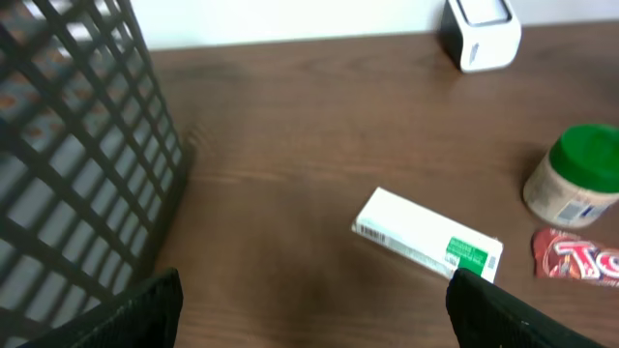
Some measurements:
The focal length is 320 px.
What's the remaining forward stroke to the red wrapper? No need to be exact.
15cm
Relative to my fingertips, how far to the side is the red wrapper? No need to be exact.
23cm right
